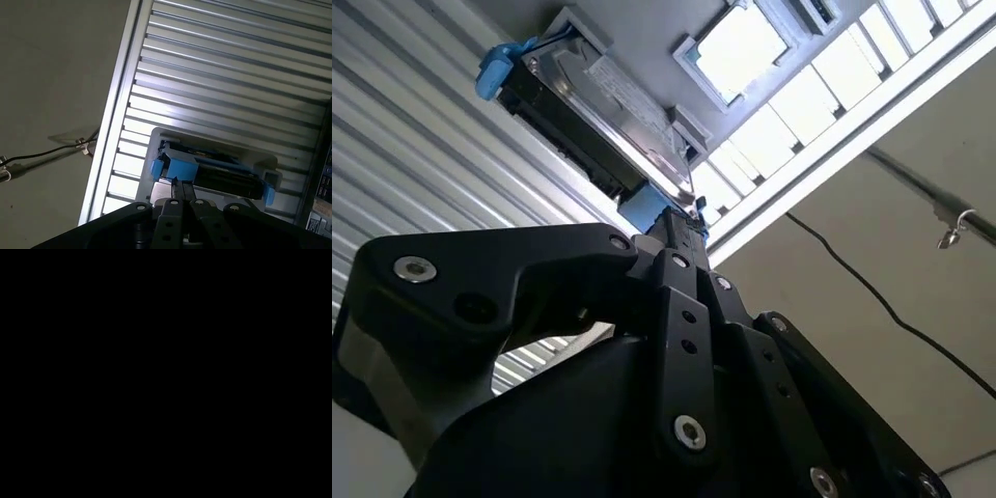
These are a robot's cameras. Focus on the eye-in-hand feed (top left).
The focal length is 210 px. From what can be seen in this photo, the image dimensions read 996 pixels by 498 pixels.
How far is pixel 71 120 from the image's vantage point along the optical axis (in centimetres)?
117.4

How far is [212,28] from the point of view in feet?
1.122

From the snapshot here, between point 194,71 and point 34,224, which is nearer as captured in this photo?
point 194,71

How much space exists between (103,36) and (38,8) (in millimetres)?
416

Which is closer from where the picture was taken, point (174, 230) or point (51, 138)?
point (174, 230)

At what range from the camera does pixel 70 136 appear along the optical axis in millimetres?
1177

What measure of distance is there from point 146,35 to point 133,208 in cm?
31.0

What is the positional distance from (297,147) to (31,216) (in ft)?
4.663

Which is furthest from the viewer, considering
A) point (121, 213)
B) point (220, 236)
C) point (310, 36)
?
point (310, 36)

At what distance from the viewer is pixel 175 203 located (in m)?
0.121

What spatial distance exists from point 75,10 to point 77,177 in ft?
3.179

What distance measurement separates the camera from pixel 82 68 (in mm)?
1168

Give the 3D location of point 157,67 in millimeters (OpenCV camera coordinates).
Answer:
(-15, -101, 346)

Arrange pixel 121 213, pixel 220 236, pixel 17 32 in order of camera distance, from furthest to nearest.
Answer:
pixel 17 32 → pixel 121 213 → pixel 220 236

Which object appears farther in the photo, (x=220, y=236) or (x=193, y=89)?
(x=193, y=89)

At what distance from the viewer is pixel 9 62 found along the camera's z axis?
117.7 centimetres

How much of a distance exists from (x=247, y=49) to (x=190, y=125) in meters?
0.158

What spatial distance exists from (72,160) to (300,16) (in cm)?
119.4

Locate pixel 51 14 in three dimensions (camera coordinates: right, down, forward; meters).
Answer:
(-0.660, -0.652, 1.173)

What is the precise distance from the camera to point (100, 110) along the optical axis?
1.166 meters

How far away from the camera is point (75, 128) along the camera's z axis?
1.175 meters

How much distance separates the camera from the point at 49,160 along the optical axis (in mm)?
1186

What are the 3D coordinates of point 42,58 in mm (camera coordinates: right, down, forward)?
(-714, -400, 1175)
